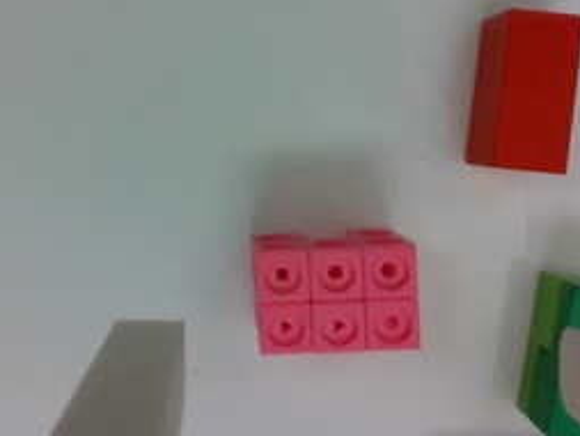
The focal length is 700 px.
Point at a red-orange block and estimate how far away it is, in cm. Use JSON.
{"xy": [521, 115], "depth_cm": 26.4}
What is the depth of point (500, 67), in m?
0.265
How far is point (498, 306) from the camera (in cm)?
29.6
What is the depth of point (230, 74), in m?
0.292
